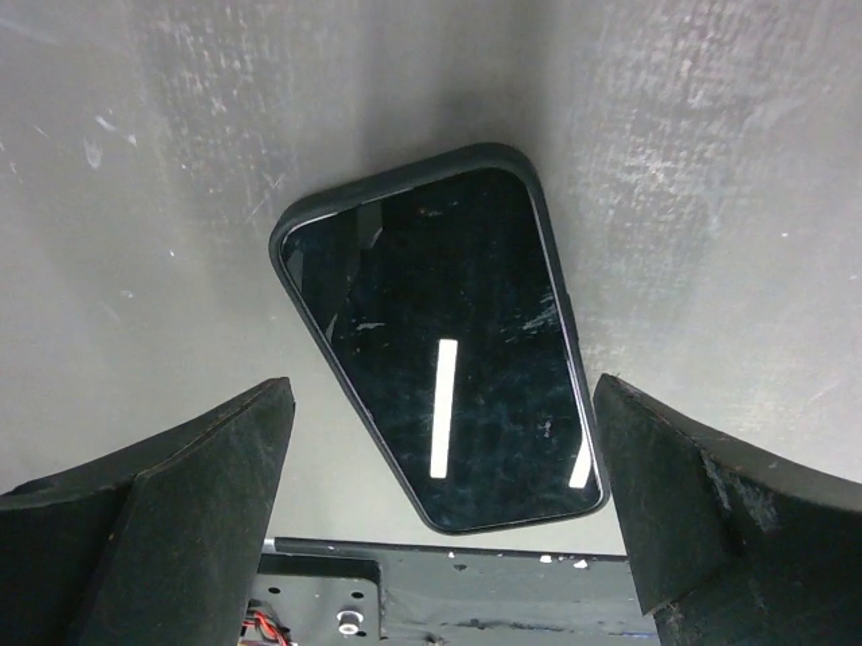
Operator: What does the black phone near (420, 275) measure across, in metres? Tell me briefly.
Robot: The true width of the black phone near (420, 275) is 0.076 metres.
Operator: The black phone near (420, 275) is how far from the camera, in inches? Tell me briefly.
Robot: The distance between the lens and the black phone near (420, 275) is 5.8 inches.
